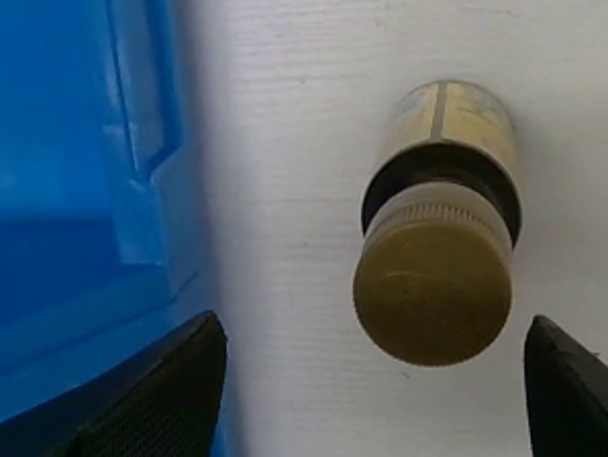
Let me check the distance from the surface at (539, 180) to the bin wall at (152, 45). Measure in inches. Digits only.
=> 5.4
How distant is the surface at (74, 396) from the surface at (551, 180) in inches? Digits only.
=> 8.3
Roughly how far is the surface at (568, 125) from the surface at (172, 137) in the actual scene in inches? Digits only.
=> 5.2
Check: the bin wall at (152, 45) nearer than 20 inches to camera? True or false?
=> true
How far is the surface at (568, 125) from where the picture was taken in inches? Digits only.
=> 10.6
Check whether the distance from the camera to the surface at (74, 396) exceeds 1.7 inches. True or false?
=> true
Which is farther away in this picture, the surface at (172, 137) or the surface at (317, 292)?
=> surface at (317, 292)
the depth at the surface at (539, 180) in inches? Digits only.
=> 10.9
